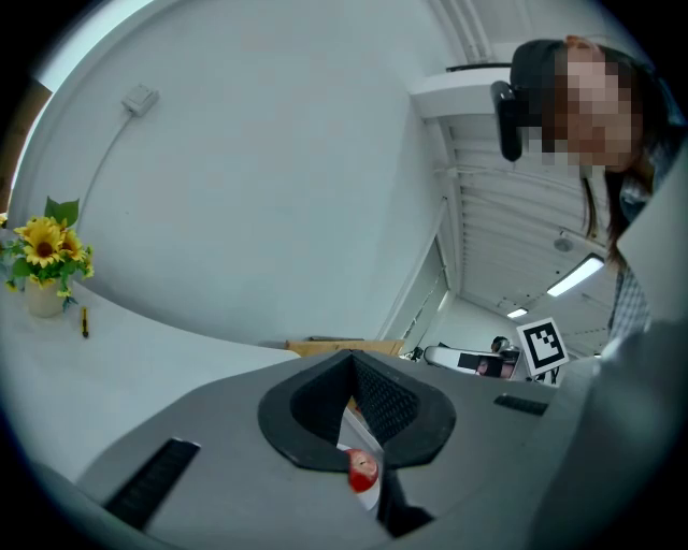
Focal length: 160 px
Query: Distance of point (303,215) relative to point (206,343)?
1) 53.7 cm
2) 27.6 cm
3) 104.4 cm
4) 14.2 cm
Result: 1
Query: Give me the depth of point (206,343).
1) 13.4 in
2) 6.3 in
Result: 1
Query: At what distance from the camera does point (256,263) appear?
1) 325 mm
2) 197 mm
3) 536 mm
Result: 3
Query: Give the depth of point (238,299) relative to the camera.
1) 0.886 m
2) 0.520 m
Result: 2
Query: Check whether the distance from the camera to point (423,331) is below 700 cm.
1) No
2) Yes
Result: 2
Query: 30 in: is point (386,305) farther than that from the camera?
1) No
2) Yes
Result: 2
